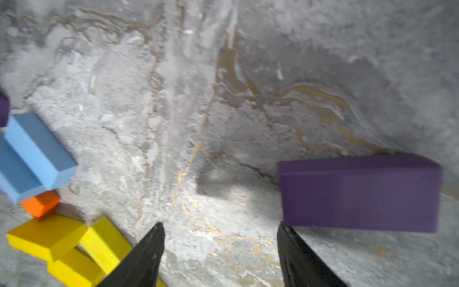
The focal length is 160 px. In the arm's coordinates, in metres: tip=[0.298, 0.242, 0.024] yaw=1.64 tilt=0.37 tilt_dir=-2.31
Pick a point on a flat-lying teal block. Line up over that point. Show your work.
Flat-lying teal block: at (32, 140)
Where the gripper would land: (230, 213)
Gap right in the picture ≈ -0.165 m
Gap up in the picture ≈ 0.041 m
Picture right, in the arm's axes = (cos(yaw), sin(yaw)) = (cos(1.64), sin(1.64)) = (-0.069, 0.998)
Picture up, in the arm's axes = (-sin(yaw), cos(yaw)) = (-0.998, -0.069)
Move = gap right · picture right + gap up · picture up = -0.165 · (-0.069, 0.998) + 0.041 · (-0.998, -0.069) = (-0.030, -0.167) m
New position = tip + move = (0.298, 0.242) + (-0.030, -0.167) = (0.268, 0.075) m
Distance to move = √((-0.030)² + (-0.167)²) = 0.170 m
Lined up before moving (within 0.02 m)? 0.170 ≥ 0.02, so no
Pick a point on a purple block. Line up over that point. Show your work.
Purple block: at (378, 192)
Where the gripper would land: (230, 213)
Gap right in the picture ≈ 0.070 m
Gap up in the picture ≈ 0.033 m
Picture right, in the arm's axes = (cos(yaw), sin(yaw)) = (cos(1.64), sin(1.64)) = (-0.069, 0.998)
Picture up, in the arm's axes = (-sin(yaw), cos(yaw)) = (-0.998, -0.069)
Move = gap right · picture right + gap up · picture up = 0.070 · (-0.069, 0.998) + 0.033 · (-0.998, -0.069) = (-0.038, 0.068) m
New position = tip + move = (0.298, 0.242) + (-0.038, 0.068) = (0.260, 0.310) m
Distance to move = √((-0.038)² + 0.068²) = 0.078 m
Lined up before moving (within 0.02 m)? 0.078 ≥ 0.02, so no
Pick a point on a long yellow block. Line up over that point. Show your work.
Long yellow block: at (75, 269)
Where the gripper would land: (230, 213)
Gap right in the picture ≈ -0.157 m
Gap up in the picture ≈ -0.083 m
Picture right, in the arm's axes = (cos(yaw), sin(yaw)) = (cos(1.64), sin(1.64)) = (-0.069, 0.998)
Picture up, in the arm's axes = (-sin(yaw), cos(yaw)) = (-0.998, -0.069)
Move = gap right · picture right + gap up · picture up = -0.157 · (-0.069, 0.998) + (-0.083) · (-0.998, -0.069) = (0.094, -0.151) m
New position = tip + move = (0.298, 0.242) + (0.094, -0.151) = (0.392, 0.091) m
Distance to move = √(0.094² + (-0.151)²) = 0.178 m
Lined up before moving (within 0.02 m)? 0.178 ≥ 0.02, so no
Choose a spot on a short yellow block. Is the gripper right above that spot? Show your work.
Short yellow block: at (46, 238)
Where the gripper would land: (230, 213)
Gap right in the picture ≈ -0.162 m
Gap up in the picture ≈ -0.041 m
Picture right, in the arm's axes = (cos(yaw), sin(yaw)) = (cos(1.64), sin(1.64)) = (-0.069, 0.998)
Picture up, in the arm's axes = (-sin(yaw), cos(yaw)) = (-0.998, -0.069)
Move = gap right · picture right + gap up · picture up = -0.162 · (-0.069, 0.998) + (-0.041) · (-0.998, -0.069) = (0.052, -0.159) m
New position = tip + move = (0.298, 0.242) + (0.052, -0.159) = (0.350, 0.083) m
Distance to move = √(0.052² + (-0.159)²) = 0.167 m
Lined up (within 0.02 m)? 0.167 ≥ 0.02, so no
